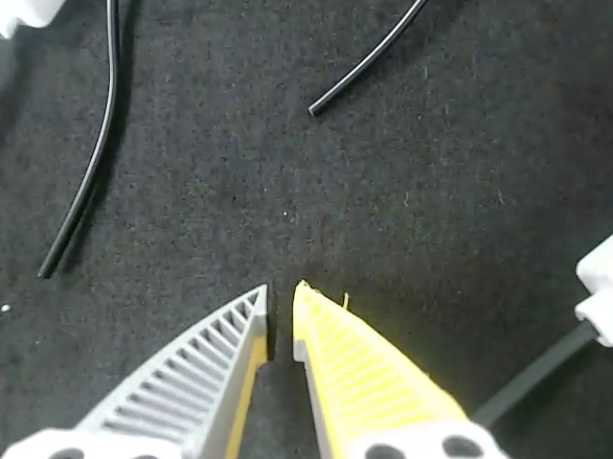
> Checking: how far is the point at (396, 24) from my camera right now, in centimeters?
14 cm
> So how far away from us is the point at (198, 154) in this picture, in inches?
6 in
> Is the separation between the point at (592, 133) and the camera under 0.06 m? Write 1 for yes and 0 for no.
0
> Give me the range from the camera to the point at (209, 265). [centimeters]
14 cm
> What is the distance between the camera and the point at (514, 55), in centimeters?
14 cm
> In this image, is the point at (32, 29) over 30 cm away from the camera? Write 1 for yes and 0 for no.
0
